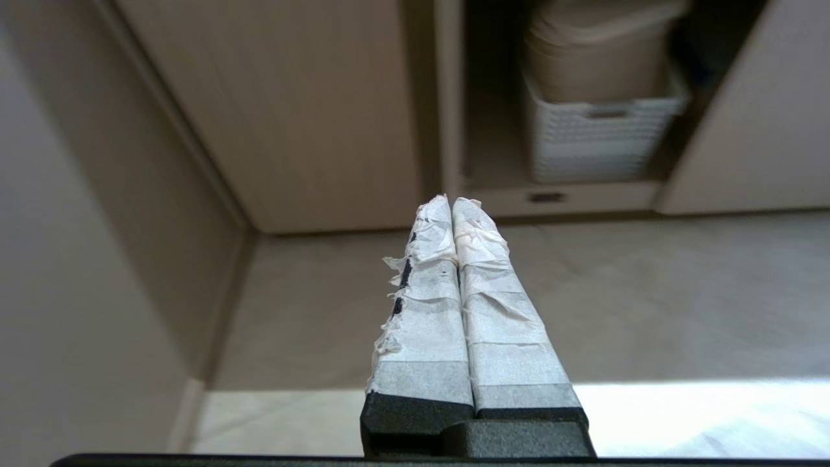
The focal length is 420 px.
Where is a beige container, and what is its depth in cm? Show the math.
Position in the image: (594, 39)
Endpoints: (526, 51), (664, 51)
Size in pixels = 664 − 526 = 138 px
True size ≈ 23.4 cm
Distance from the camera = focal length × true size / size in pixels = 420 × 23.4 / 138 = 71.2 cm
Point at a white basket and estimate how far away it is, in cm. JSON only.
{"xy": [594, 140], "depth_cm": 81.8}
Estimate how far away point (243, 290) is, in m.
0.90
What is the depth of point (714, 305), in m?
0.79
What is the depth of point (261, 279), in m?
0.92
